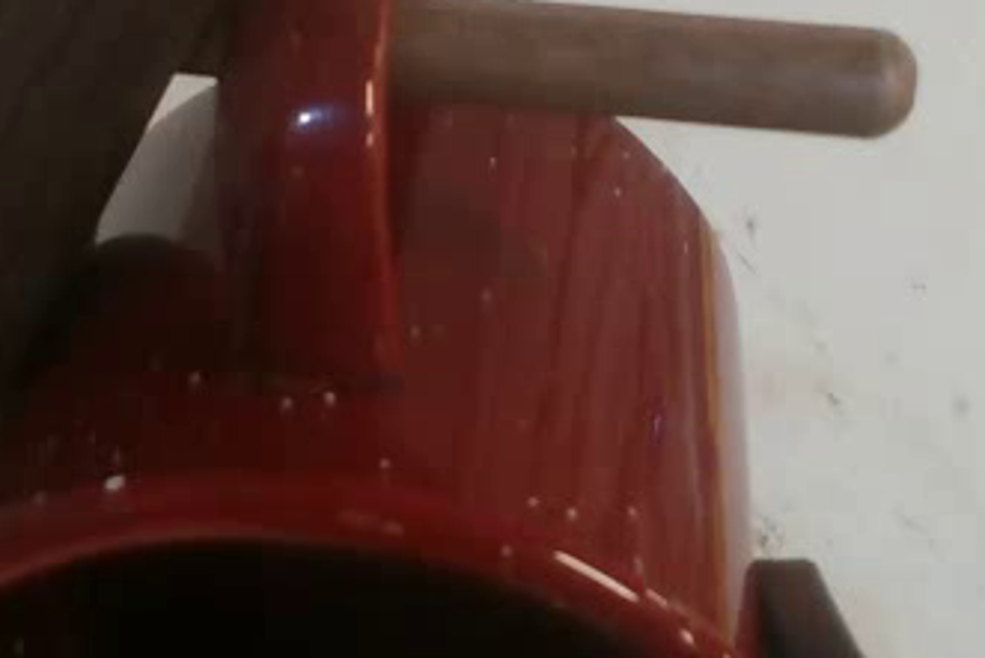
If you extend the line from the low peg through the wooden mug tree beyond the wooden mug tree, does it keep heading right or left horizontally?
Left
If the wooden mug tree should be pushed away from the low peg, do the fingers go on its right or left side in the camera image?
Right
